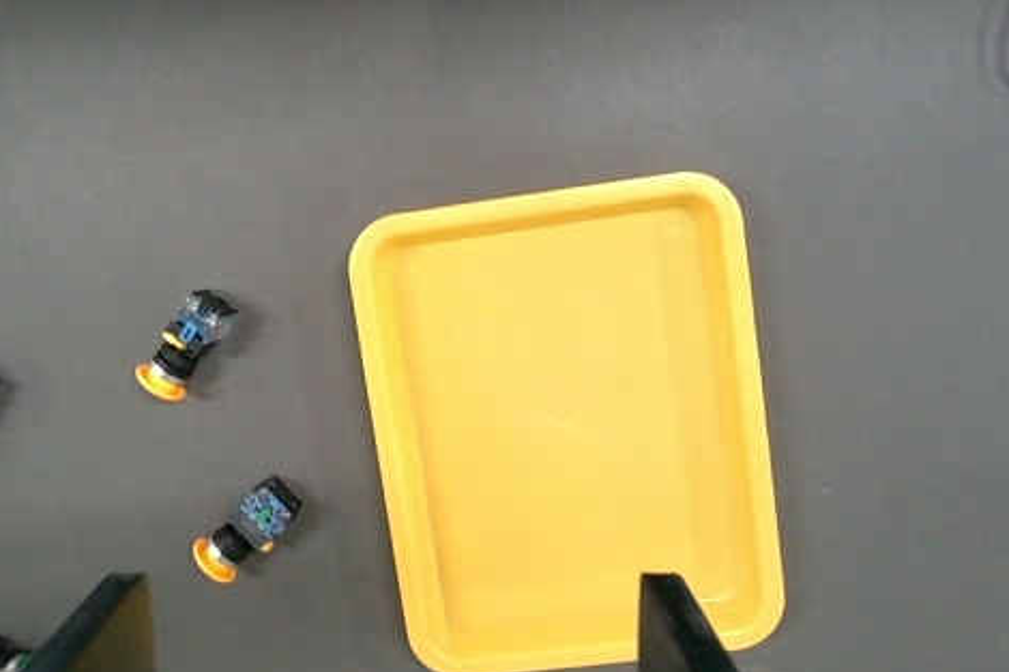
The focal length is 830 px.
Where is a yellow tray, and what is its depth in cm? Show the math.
Position in the image: (559, 340)
Edges: (539, 193), (598, 662)
Size in pixels = sqrt((598 - 539)**2 + (662 - 193)**2) = 473 px
True size ~ 33.4 cm
Depth = focal length * true size / size in pixels = 830 * 33.4 / 473 = 58.6 cm
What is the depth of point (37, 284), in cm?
62.8
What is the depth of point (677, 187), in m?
0.56
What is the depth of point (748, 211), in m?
0.58
